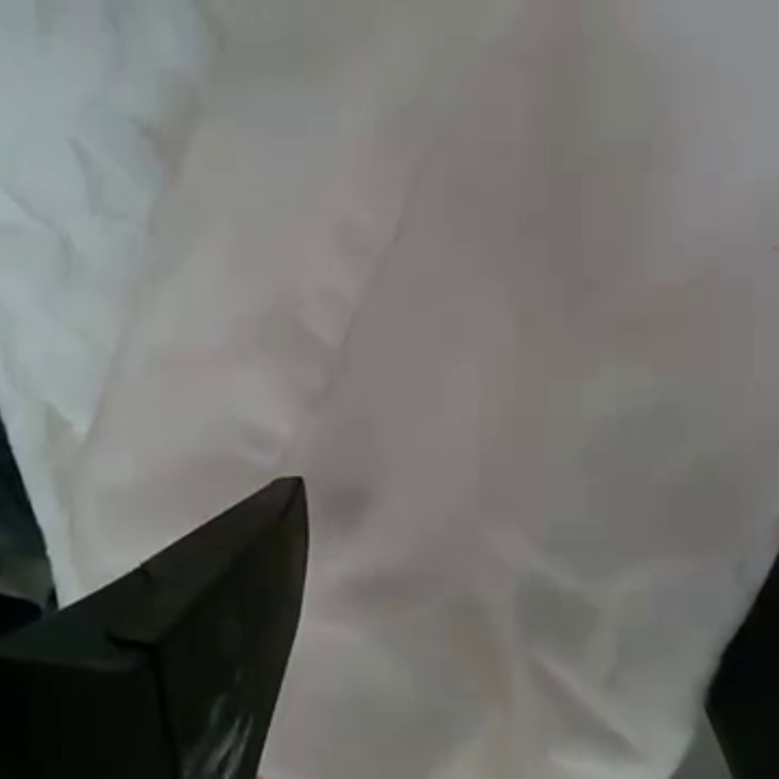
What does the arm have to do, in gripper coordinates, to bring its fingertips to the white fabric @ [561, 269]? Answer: Right 1.3 centimeters, up 3.5 centimeters and forward 1.5 centimeters
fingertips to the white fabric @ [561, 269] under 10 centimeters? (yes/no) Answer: Yes
